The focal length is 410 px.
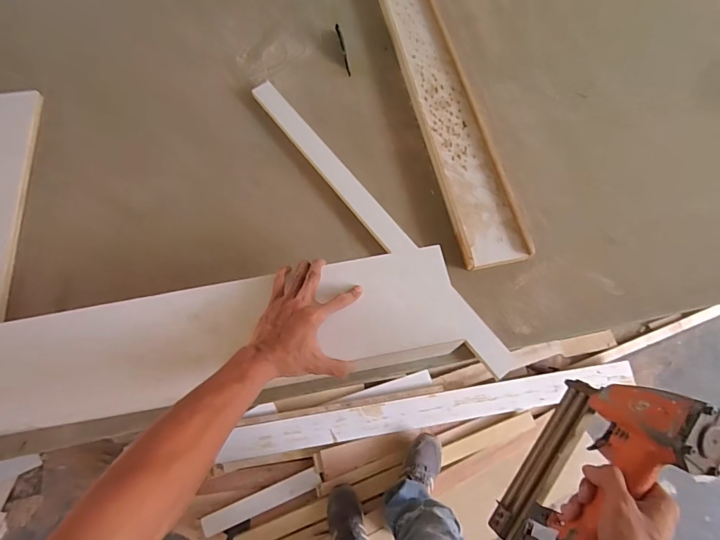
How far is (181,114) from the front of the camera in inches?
33.34

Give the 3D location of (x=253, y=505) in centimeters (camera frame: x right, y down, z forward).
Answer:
(-32.6, 72.0, 125.9)

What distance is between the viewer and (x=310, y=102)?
838 mm

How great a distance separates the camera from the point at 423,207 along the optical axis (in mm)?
752

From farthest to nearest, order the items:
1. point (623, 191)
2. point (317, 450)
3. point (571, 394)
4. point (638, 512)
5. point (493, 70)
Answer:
point (317, 450) → point (493, 70) → point (623, 191) → point (571, 394) → point (638, 512)

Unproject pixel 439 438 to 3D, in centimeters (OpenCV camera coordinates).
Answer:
(24.4, 51.9, 126.5)

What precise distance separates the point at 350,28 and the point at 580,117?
0.530 meters

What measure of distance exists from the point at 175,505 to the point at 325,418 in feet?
3.249

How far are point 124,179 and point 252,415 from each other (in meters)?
0.789

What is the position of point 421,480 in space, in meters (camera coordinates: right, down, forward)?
(0.174, 0.596, 1.165)

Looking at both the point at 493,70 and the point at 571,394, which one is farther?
the point at 493,70

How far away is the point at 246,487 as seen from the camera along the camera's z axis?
49.94 inches

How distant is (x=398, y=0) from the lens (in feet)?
3.105

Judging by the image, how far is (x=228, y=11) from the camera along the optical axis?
94.7 cm

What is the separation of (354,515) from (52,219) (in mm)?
1047

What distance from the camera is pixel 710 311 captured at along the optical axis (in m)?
1.455

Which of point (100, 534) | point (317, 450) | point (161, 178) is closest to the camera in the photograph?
point (100, 534)

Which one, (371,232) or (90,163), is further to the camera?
(90,163)

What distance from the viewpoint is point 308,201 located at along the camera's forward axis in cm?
77.1

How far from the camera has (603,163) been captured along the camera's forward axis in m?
0.745

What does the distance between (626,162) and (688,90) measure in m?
0.228

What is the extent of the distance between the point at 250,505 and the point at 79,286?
34.93 inches

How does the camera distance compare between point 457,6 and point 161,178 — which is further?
point 457,6
